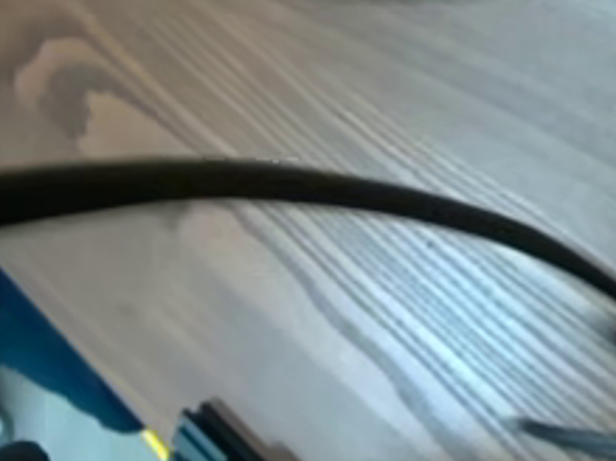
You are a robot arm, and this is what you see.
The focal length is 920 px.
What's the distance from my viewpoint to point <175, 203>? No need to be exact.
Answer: Approx. 60 cm.
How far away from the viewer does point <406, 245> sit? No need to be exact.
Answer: Approx. 46 cm.
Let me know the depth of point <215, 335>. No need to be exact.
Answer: Approx. 59 cm.
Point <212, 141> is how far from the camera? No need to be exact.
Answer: Approx. 57 cm.
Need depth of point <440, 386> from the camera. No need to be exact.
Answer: Approx. 46 cm.
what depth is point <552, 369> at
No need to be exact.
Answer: Approx. 41 cm.
